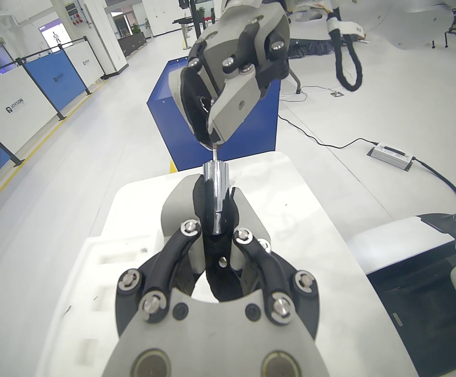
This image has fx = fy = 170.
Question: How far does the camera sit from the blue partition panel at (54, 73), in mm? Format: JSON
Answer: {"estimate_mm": 3148}

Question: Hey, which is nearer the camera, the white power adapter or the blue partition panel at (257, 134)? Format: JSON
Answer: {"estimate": "blue partition panel"}

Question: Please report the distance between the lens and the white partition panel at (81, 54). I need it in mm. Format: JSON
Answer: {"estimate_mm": 3947}

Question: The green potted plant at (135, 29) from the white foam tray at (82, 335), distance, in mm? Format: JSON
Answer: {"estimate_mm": 8194}

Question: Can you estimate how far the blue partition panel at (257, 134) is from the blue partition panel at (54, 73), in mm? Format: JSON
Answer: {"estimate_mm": 4837}

